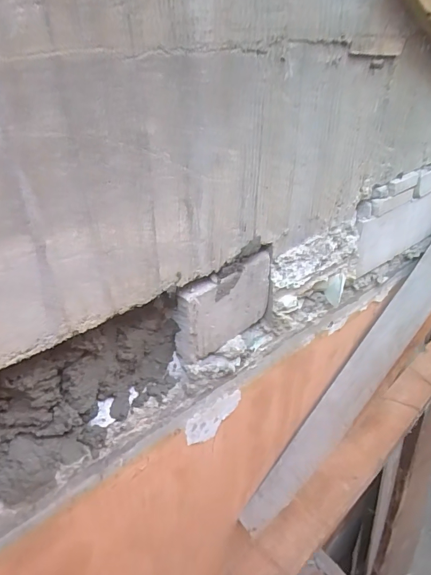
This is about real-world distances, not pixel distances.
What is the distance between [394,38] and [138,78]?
817 mm

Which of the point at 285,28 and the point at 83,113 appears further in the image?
the point at 285,28

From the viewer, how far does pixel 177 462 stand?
106.7 cm

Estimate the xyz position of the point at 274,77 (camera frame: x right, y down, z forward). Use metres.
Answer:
(0.109, -0.389, 0.793)

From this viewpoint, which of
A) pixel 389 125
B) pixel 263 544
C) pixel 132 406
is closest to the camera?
pixel 263 544

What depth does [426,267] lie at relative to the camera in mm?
1572

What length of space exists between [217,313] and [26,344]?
1.413 ft

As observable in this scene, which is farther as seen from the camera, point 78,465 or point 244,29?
point 78,465

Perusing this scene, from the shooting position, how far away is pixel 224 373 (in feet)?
3.390

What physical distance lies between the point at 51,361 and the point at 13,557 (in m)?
0.380

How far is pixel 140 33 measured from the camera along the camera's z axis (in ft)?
1.914

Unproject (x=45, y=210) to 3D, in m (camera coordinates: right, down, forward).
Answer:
(-0.232, -0.105, 0.581)

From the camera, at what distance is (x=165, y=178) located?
27.79 inches

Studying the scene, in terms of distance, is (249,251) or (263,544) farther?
(249,251)

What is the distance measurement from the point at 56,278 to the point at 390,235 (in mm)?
1181

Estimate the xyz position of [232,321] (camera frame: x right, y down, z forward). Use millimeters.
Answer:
(40, 83, 1009)

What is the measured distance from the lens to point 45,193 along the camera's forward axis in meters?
0.570

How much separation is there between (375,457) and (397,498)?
2106 mm

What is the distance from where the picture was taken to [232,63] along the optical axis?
0.713m

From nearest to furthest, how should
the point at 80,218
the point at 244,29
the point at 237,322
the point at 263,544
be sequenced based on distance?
the point at 263,544 → the point at 80,218 → the point at 244,29 → the point at 237,322

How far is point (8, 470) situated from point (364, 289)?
46.33 inches

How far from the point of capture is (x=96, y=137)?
0.582 metres

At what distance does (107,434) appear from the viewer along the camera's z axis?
854 mm
